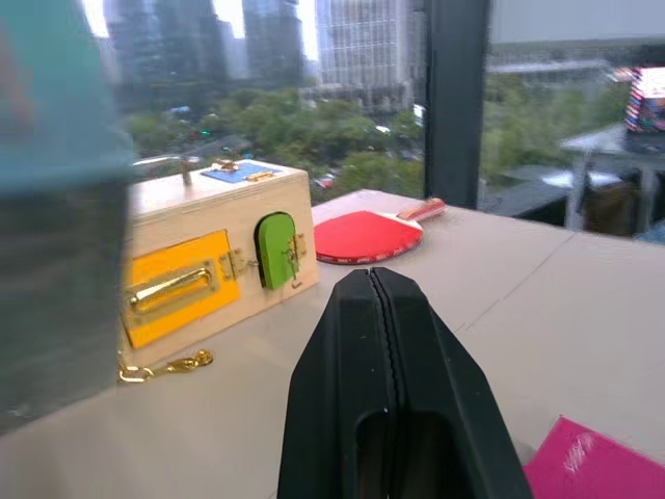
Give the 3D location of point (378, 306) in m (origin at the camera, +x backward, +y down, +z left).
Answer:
(-0.074, 0.010, -0.008)

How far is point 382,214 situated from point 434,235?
0.086 metres

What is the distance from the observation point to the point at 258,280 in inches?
14.44

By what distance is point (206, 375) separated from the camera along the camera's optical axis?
1.001 feet

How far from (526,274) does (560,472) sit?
0.881 feet

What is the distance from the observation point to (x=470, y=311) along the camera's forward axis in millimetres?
376

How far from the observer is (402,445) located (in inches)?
2.40

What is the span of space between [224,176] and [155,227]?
0.109m

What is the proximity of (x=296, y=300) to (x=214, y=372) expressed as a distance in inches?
4.36

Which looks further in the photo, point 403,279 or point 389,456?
point 403,279

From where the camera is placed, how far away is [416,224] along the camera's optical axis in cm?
54.8

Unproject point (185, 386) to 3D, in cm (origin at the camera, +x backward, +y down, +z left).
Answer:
(-29.7, 9.8, 10.7)

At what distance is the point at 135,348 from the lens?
30.2 cm

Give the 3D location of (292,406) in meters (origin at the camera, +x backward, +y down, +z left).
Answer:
(-0.065, 0.025, 0.006)

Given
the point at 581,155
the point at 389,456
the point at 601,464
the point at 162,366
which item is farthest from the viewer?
the point at 581,155

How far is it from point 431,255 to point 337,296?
429mm

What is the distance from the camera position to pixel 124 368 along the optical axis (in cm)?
30.1

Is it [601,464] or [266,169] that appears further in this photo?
[266,169]

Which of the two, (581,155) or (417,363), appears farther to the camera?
(581,155)

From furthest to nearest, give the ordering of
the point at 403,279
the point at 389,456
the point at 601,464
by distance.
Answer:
the point at 601,464 → the point at 403,279 → the point at 389,456

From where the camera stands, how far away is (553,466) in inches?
7.62

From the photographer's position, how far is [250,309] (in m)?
0.370
